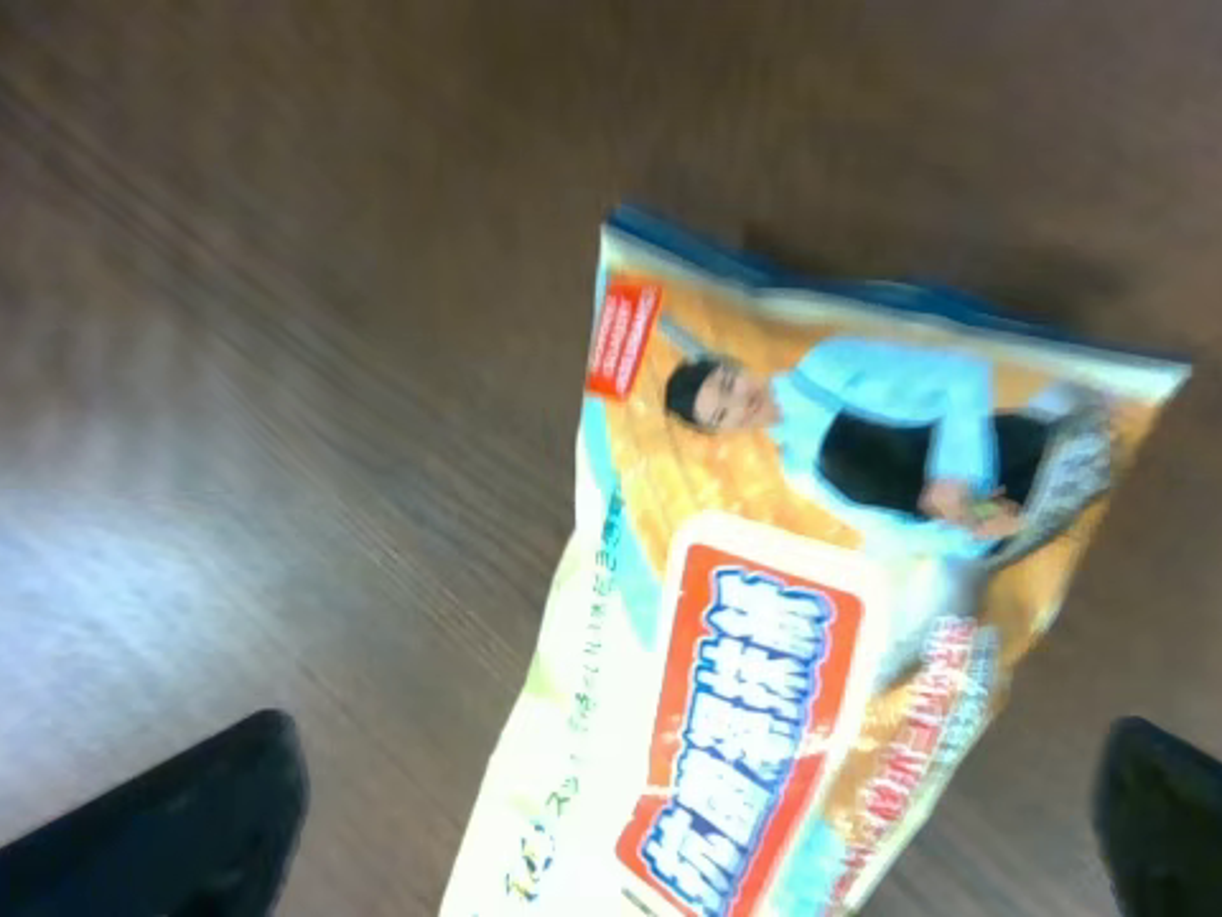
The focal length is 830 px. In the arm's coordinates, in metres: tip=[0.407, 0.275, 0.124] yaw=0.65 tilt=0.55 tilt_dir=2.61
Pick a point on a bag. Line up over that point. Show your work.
Bag: at (859, 444)
Going straight down, the gripper lands at: (788, 643)
Gap right in the image ~ 0.016 m
Gap up in the image ~ 0.043 m
Image right, in the arm's axes = (cos(yaw), sin(yaw)) = (cos(0.65), sin(0.65)) = (0.796, 0.605)
Image up, in the arm's axes = (-sin(yaw), cos(yaw)) = (-0.605, 0.796)
Move = gap right * image right + gap up * image up = 0.016 * (0.796, 0.605) + 0.043 * (-0.605, 0.796) = (-0.013, 0.044) m
Target = tip + move = (0.407, 0.275) + (-0.013, 0.044) = (0.394, 0.319) m
Length of the move = sqrt((-0.013)**2 + 0.044**2) = 0.046 m
Lined up to begin with (within 0.02 m)? 0.046 >= 0.02, so no
